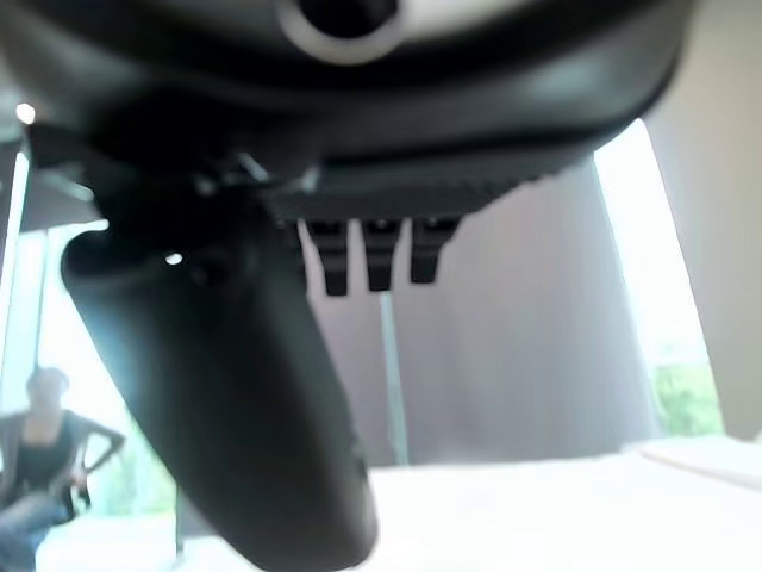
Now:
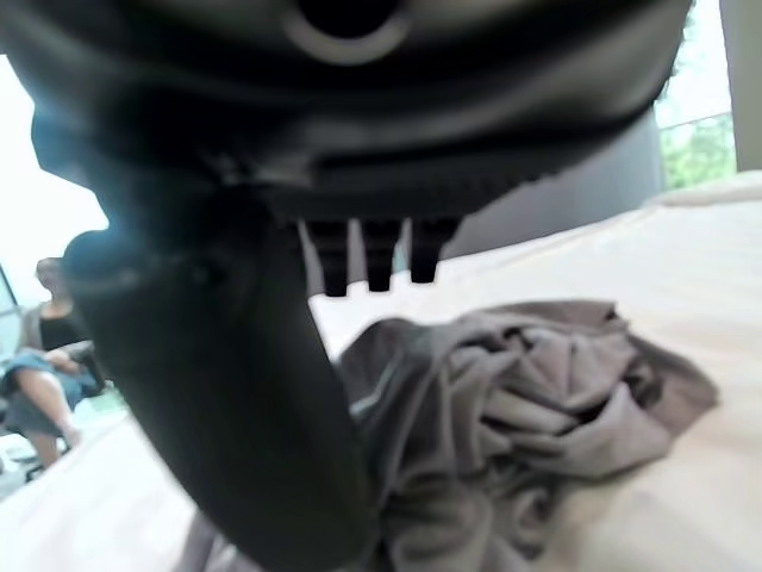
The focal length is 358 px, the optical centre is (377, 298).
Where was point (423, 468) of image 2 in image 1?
out of view
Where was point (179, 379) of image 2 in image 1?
on the gripper
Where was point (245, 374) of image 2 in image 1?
on the gripper
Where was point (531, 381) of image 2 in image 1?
out of view
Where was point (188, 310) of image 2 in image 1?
on the gripper
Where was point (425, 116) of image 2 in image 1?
on the gripper
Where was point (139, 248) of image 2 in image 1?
moved
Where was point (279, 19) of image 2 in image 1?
on the gripper
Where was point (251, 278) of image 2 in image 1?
on the gripper
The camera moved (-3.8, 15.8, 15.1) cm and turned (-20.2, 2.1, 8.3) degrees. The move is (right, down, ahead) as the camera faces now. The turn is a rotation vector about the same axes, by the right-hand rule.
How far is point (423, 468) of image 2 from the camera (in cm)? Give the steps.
In image 1: out of view, so can't triangulate
Estimated depth ≈ 10.1 cm
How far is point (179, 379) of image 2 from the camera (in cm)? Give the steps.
In image 1: it moves with the camera, so can't triangulate
Estimated depth ≈ 7.0 cm
